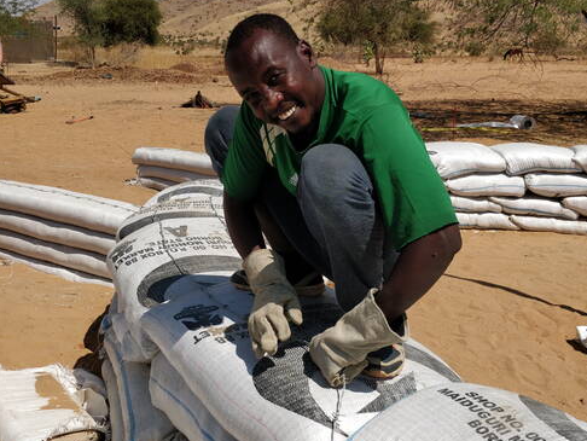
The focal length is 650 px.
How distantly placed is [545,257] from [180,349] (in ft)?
10.7

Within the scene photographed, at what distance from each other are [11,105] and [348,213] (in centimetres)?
1060

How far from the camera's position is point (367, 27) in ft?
58.7

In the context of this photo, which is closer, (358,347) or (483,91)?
(358,347)

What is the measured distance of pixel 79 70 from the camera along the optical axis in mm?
20218

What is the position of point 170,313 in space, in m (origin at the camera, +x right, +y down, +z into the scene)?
(-0.35, 0.27, 1.86)

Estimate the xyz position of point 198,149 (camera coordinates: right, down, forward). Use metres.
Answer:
(-1.10, -0.83, 7.47)

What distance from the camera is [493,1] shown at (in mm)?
7914

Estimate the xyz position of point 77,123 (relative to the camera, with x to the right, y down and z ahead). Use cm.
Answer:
(-316, -142, 938)

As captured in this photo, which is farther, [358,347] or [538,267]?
[538,267]

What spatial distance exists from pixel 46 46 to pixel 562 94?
2336cm

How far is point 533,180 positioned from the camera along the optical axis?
15.9ft

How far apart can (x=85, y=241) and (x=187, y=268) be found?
1519 millimetres

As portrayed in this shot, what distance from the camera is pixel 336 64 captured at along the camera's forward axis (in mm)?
20352

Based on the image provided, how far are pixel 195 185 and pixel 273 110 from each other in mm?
1918

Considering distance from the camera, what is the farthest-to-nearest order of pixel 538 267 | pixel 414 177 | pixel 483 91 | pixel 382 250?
pixel 483 91 → pixel 538 267 → pixel 382 250 → pixel 414 177

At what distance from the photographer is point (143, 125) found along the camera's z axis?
30.4 ft

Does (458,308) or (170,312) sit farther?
(458,308)

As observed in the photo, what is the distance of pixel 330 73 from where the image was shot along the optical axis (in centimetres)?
159

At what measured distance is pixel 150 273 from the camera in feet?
7.25

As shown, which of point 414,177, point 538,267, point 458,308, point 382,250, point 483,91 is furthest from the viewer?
point 483,91

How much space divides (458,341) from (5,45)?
2836 centimetres

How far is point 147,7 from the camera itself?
29824mm
